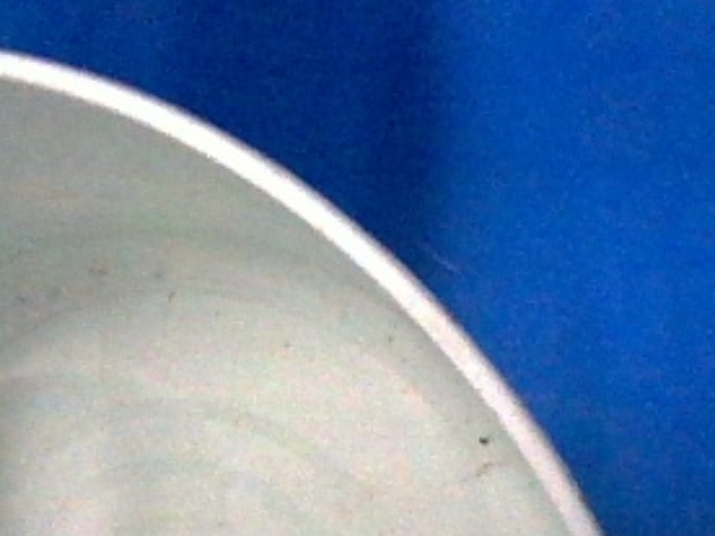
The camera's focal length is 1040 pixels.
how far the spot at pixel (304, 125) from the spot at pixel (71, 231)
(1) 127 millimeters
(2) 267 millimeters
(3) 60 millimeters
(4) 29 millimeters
(1) 127 millimeters
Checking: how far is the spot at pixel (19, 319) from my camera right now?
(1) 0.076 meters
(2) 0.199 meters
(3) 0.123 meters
(3) 0.123 meters
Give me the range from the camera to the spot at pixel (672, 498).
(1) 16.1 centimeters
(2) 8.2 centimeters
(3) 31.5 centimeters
(1) 16.1 centimeters
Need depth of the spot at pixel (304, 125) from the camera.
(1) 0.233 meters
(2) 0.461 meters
(1) 0.233 meters
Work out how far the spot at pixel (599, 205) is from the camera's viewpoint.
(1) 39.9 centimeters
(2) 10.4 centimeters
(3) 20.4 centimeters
(3) 20.4 centimeters
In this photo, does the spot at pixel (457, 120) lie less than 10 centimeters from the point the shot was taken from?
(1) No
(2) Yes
(1) No
